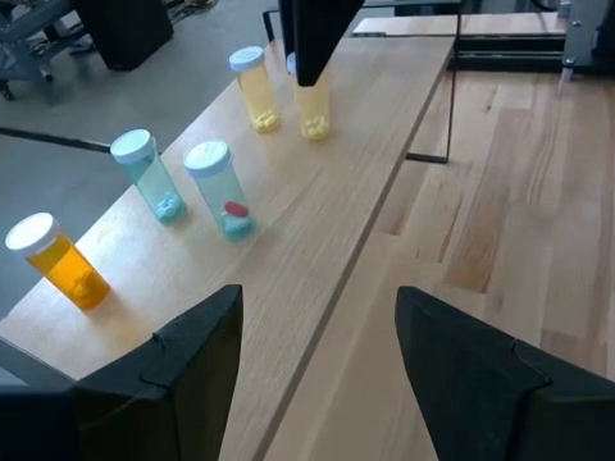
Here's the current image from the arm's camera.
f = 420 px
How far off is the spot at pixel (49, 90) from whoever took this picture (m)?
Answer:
Depth: 3.014 m.
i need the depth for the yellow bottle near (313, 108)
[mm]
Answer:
302 mm from the camera.
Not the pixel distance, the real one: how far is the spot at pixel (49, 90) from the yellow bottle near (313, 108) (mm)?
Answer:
Approximately 3473 mm.
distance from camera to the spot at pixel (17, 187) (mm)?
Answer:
That's 2187 mm.
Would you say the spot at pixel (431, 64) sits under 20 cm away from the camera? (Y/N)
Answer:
N
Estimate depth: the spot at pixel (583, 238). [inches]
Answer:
It's about 15.3 in away.
